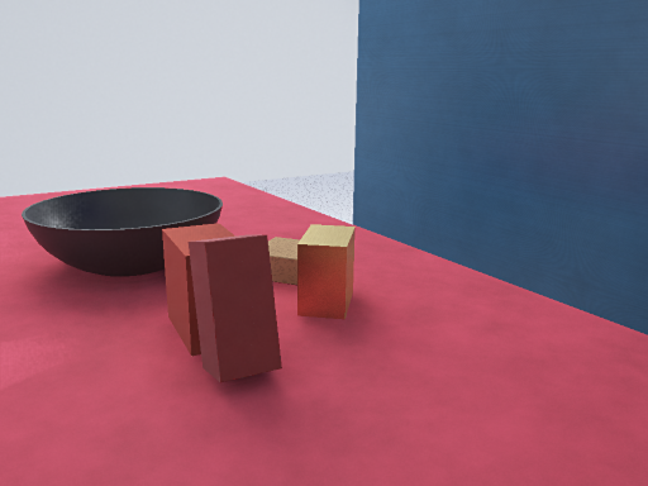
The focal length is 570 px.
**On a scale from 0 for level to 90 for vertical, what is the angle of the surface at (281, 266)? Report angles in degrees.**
90 deg

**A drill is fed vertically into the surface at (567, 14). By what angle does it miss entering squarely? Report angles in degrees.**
90 deg

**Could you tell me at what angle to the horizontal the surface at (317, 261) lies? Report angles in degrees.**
90 deg

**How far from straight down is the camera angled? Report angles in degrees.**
73 deg

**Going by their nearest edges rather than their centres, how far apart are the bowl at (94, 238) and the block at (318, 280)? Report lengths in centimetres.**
10.8 cm

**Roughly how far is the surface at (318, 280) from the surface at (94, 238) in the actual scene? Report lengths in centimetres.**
20.5 cm

